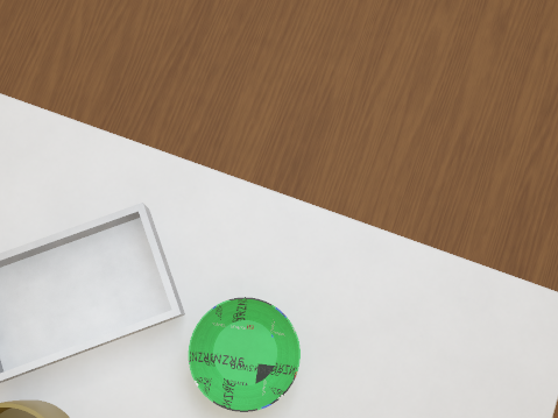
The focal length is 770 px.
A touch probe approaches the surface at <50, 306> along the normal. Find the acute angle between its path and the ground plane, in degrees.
90°
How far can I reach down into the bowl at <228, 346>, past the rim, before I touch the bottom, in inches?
1.6 inches
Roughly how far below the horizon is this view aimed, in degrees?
81°
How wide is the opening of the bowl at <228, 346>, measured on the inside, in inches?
5.1 inches
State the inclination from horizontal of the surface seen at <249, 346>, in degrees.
0°
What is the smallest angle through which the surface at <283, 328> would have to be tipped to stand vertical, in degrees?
32°
